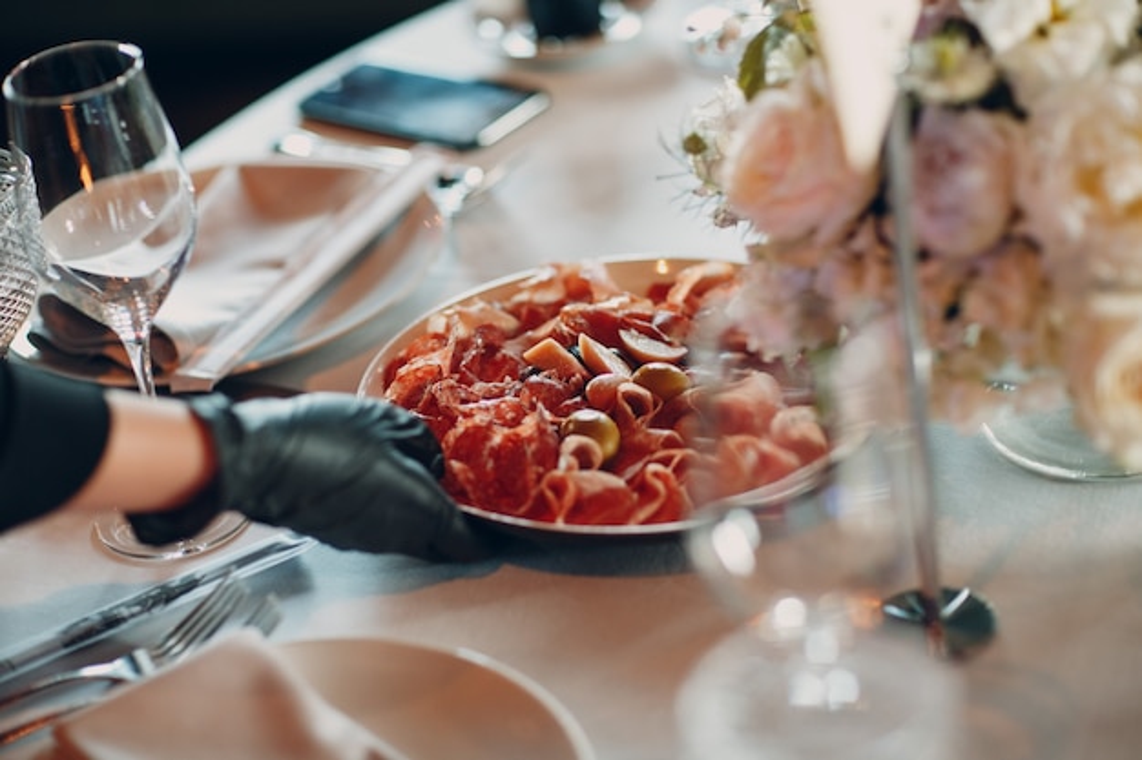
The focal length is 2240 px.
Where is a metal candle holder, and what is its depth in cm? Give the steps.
Location: (931, 598)
Endpoints: (898, 95), (947, 653)
Span in pixels = √((947 − 898)² + (653 − 95)²) = 560 px
True span ≈ 27.5 cm
Depth = focal length × true span / span in pixels = 2240 × 27.5 / 560 = 110.0 cm
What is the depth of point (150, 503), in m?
1.141
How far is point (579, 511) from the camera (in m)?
1.197
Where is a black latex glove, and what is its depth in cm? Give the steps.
Location: (327, 478)
Endpoints: (134, 514), (462, 514)
Span in pixels = 462 − 134 = 328 px
True span ≈ 17.3 cm
Depth = focal length × true span / span in pixels = 2240 × 17.3 / 328 = 118.1 cm
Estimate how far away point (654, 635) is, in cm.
115.6
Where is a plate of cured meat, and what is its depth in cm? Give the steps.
Location: (602, 400)
Endpoints: (365, 374), (825, 425)
Span in pixels = √((825 − 365)² + (425 − 374)²) = 463 px
True span ≈ 26.0 cm
Depth = focal length × true span / span in pixels = 2240 × 26.0 / 463 = 125.8 cm
